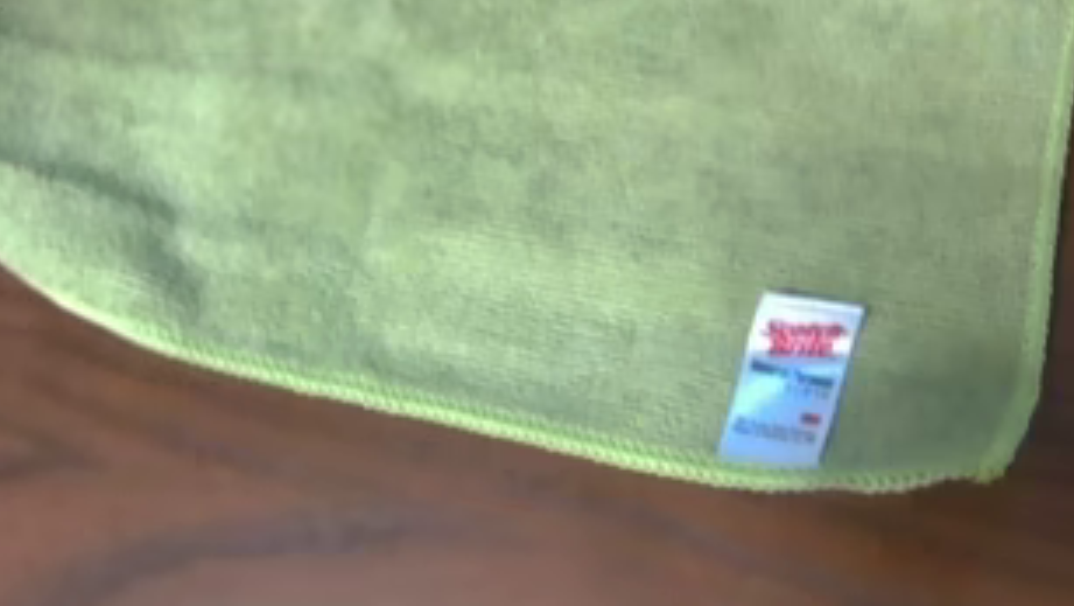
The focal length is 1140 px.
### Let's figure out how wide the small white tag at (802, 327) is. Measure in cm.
2.0 cm

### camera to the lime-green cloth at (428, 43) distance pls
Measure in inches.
10.5 in

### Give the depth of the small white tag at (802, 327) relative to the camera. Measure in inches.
9.3 in

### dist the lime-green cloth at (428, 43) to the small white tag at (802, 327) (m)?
0.111 m

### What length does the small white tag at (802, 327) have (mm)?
36 mm

